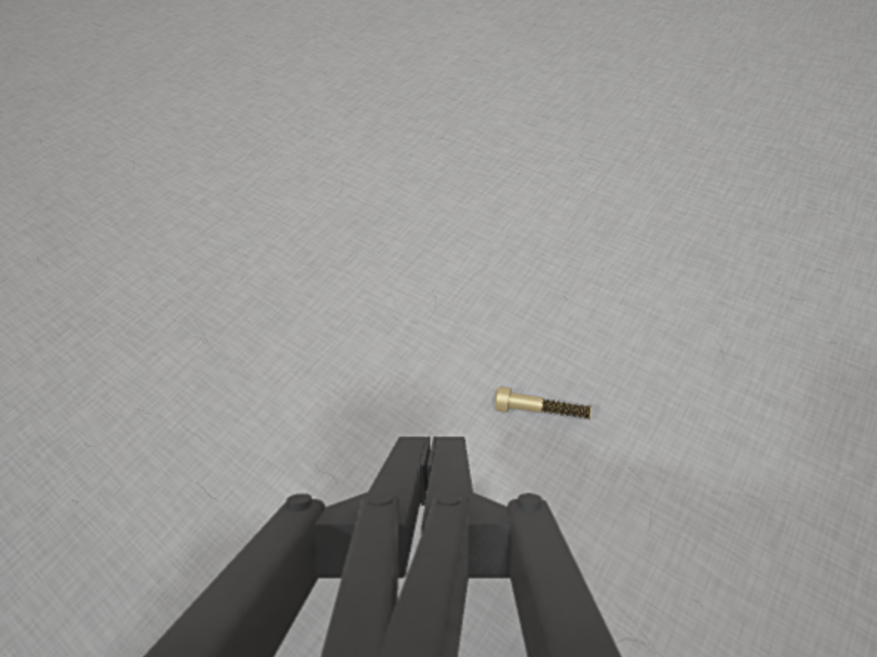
> 2 centimetres forward along the gripper axis — would that still leave it short of the bolt @ <537, 404>? Reply YES or NO.
YES.
> How much should the claw move across and up or down to aim at the bolt @ <537, 404>?
3.5 centimetres to the right; 0.0 centimetres up.
> Between the spot at <61, 388> and the spot at <666, 466>, which sits closer to the tool tip?
The spot at <666, 466>.
> on the wrist cam picture how far up or down is the spot at <692, 382> from where the fingers aim
0.7 centimetres up.
> On which side, left or right, of the fingers is the spot at <692, 382>?
Right.
> Along the approach axis only, how far from the fingertips to the spot at <692, 382>?
5.7 centimetres.
